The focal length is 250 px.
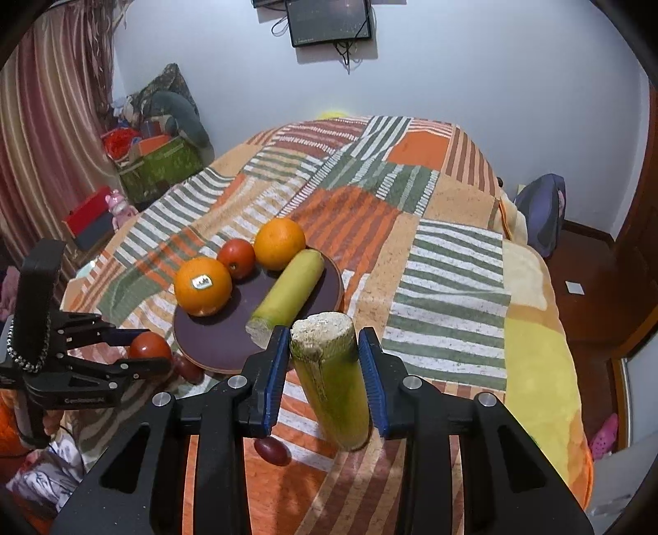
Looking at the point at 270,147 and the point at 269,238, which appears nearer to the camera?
the point at 269,238

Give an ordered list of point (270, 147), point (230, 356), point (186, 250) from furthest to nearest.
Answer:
1. point (270, 147)
2. point (186, 250)
3. point (230, 356)

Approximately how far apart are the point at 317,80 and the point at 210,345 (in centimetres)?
133.6

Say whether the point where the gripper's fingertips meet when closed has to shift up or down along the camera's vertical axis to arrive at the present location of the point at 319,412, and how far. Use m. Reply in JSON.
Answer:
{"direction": "down", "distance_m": 0.040}

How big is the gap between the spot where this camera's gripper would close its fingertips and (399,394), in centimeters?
6.2

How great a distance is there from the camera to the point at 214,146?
1.466 m

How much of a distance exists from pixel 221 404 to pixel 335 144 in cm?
57.8

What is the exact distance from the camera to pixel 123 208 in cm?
78.6

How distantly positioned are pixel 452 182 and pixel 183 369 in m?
0.485

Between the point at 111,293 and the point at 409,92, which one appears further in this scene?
the point at 409,92

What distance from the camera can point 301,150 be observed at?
0.521m

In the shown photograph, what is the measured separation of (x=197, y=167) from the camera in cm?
151.1

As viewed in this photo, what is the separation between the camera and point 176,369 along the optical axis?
20.2 centimetres

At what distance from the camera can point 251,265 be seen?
296 mm

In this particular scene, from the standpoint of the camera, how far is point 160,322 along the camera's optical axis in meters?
0.270

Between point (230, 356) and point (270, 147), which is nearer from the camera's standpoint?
point (230, 356)

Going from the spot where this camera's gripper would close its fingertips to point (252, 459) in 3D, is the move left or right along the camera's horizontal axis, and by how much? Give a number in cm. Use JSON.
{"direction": "left", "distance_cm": 5.4}

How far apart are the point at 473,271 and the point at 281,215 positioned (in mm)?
290

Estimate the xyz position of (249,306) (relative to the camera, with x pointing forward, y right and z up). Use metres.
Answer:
(0.270, -0.079, -0.037)

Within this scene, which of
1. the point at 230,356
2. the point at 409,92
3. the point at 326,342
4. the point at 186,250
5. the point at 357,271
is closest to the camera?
the point at 326,342

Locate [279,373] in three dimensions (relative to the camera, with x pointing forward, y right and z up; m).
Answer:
(0.086, -0.015, -0.036)

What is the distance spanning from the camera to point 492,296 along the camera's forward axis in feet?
0.715

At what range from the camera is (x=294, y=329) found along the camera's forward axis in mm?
114

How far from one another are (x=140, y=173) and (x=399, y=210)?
5.075ft

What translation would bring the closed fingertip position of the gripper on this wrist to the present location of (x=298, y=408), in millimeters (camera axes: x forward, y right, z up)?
(54, -20, -72)

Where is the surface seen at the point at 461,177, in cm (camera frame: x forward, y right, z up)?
(41.4, 27.0, 18.3)
